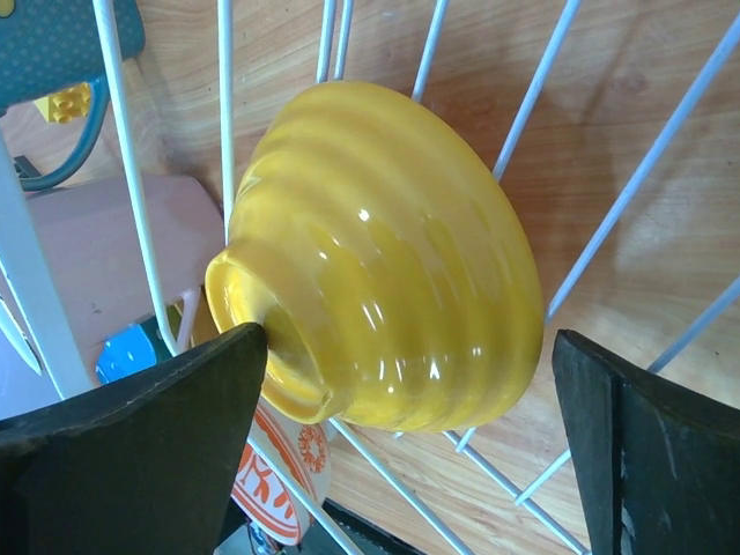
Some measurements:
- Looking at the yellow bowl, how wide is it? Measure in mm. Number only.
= 85
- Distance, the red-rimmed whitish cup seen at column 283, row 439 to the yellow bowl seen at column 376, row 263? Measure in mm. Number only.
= 171
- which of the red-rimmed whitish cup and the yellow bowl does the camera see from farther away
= red-rimmed whitish cup
